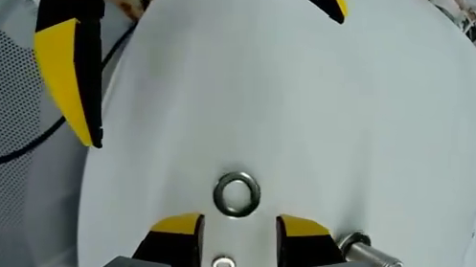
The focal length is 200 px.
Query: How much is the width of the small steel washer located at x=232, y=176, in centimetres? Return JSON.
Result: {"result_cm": 3.5}
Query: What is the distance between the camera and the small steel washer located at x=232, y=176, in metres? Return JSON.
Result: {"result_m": 0.150}
